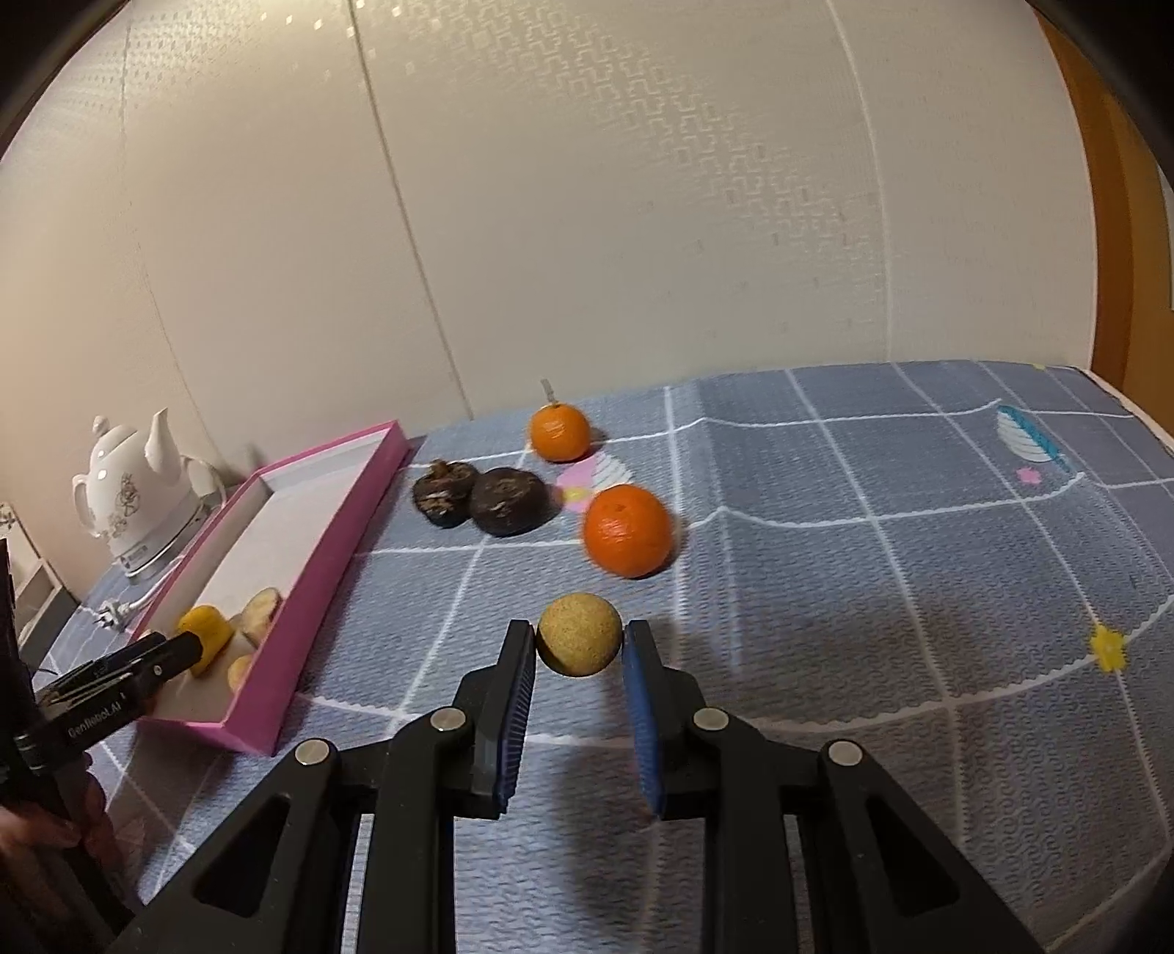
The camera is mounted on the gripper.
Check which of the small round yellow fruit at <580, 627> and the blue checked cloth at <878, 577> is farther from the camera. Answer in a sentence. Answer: Ranking the small round yellow fruit at <580, 627> and the blue checked cloth at <878, 577> by depth, the farther comes out as the blue checked cloth.
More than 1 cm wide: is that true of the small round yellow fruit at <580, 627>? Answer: Yep.
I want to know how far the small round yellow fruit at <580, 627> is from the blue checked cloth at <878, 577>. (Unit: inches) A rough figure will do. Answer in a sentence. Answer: A string stretched from the small round yellow fruit at <580, 627> to the blue checked cloth at <878, 577> would measure 5 in.
